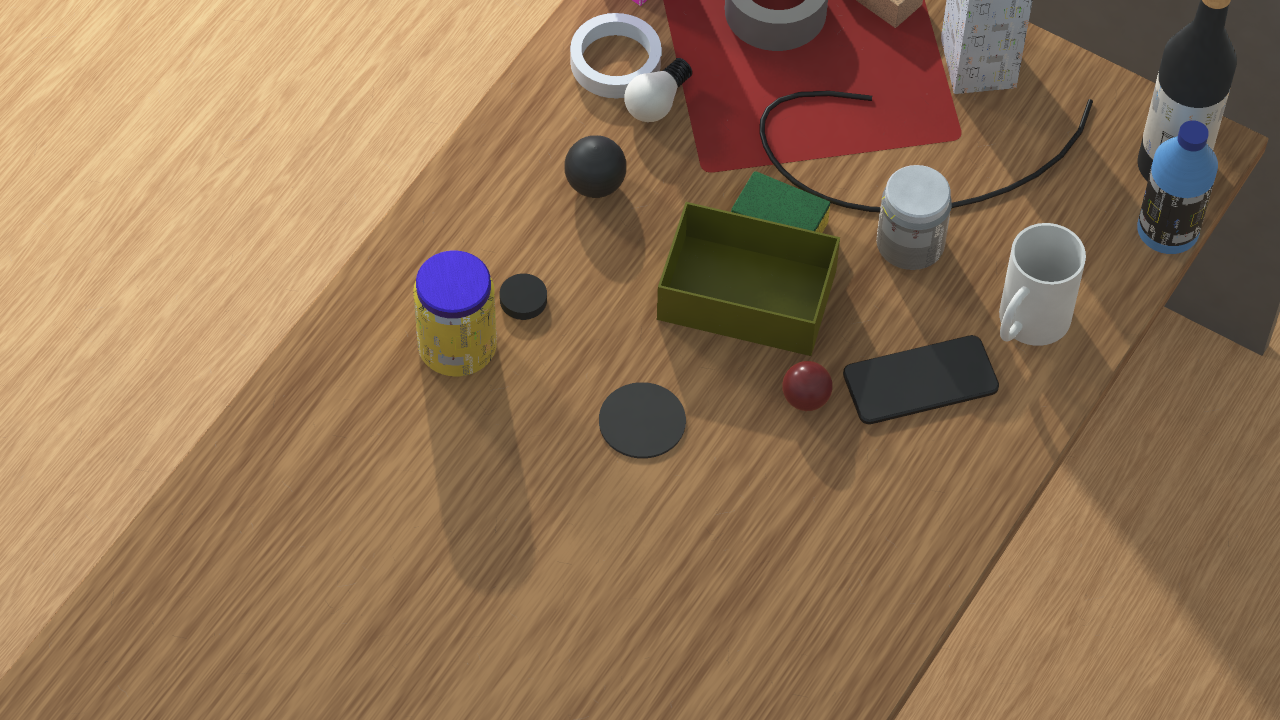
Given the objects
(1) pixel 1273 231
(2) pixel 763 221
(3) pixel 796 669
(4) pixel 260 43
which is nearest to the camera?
(3) pixel 796 669

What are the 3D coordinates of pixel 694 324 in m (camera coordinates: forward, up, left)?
(3.330, 0.037, -0.057)

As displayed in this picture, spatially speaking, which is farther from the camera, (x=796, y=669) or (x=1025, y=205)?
(x=1025, y=205)

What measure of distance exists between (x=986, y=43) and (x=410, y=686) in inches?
37.29

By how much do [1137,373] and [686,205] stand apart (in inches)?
44.71

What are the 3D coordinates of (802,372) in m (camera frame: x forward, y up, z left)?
(3.250, -0.013, -0.165)

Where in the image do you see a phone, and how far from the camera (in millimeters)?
[920,379], 3297 millimeters

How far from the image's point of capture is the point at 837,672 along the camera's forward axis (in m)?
3.123

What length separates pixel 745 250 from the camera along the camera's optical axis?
11.115 feet

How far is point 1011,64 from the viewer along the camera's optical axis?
3.475 meters

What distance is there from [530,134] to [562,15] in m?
0.168

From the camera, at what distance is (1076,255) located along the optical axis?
3282 mm

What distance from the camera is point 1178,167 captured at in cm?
328.9

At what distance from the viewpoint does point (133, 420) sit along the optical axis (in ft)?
13.845

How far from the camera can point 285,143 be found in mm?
4468

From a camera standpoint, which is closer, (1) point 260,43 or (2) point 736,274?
(2) point 736,274

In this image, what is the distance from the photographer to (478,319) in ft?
10.566

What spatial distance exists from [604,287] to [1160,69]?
62.3cm
